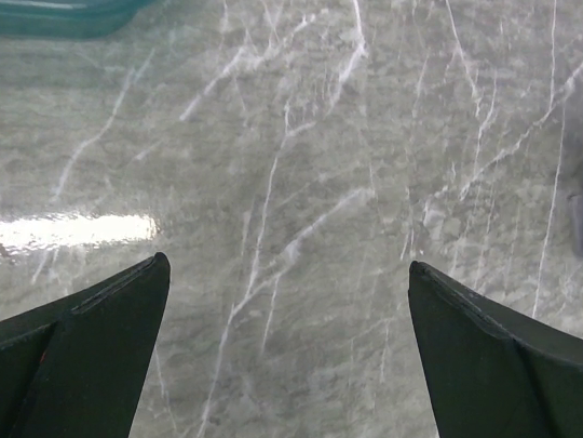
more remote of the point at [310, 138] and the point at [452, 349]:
point at [310, 138]
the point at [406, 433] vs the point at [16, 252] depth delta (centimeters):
7
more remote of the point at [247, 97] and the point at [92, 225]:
point at [247, 97]
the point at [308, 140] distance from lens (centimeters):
35
